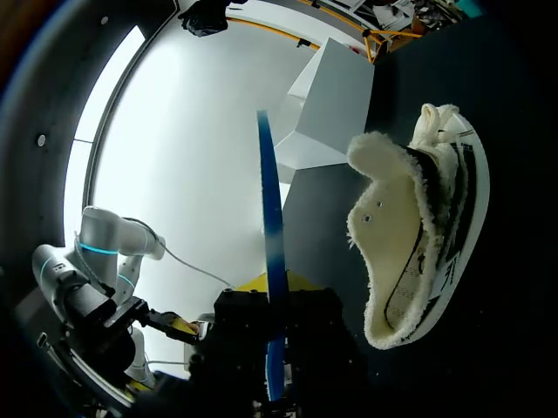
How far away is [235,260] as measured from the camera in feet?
5.285

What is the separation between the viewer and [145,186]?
1.324 m

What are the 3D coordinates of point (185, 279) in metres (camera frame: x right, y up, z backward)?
(-0.895, -0.676, -1.478)

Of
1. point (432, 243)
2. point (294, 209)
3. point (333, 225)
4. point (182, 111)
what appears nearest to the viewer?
point (432, 243)

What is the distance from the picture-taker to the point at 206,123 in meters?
1.351

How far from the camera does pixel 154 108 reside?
1.213 meters

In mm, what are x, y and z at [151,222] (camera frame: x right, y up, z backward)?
(-1180, -136, -1382)

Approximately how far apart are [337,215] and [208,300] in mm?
1715

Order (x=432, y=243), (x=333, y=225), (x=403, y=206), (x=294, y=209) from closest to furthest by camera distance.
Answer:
(x=432, y=243)
(x=403, y=206)
(x=333, y=225)
(x=294, y=209)

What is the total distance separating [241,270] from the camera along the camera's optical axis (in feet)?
5.379

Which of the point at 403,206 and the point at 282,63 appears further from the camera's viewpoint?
the point at 282,63

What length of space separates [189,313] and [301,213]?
5.828ft

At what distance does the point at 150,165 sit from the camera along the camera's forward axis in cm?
130.6

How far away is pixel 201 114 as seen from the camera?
1326 millimetres

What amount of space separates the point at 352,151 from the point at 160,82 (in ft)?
6.458

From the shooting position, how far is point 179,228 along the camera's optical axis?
144.8 centimetres

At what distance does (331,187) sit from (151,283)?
1.888 metres

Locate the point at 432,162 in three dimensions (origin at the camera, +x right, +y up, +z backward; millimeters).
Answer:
(105, 31, -91)

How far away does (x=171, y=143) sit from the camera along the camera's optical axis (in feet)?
4.320

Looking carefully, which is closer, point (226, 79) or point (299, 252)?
point (299, 252)

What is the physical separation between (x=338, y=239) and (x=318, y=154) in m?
0.194

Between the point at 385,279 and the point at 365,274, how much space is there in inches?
3.40

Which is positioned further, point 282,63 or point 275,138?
point 282,63
